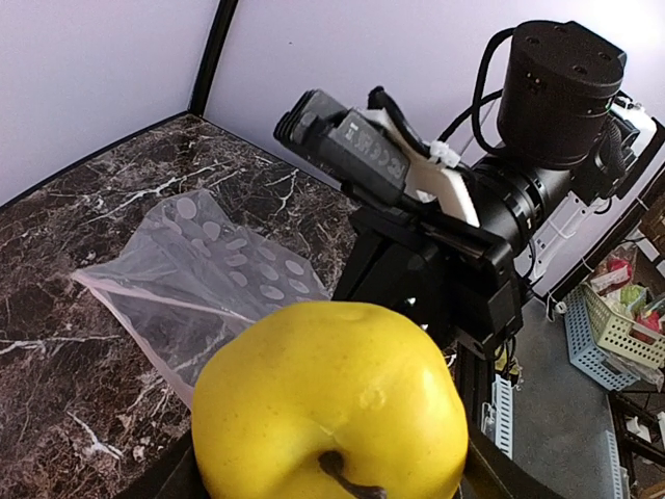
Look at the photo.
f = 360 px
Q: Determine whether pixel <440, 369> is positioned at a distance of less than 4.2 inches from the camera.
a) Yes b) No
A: a
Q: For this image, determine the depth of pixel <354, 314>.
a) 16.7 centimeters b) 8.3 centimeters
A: b
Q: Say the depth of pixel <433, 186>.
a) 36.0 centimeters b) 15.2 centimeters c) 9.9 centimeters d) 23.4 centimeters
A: b
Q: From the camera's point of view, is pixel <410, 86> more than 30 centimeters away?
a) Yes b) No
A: a
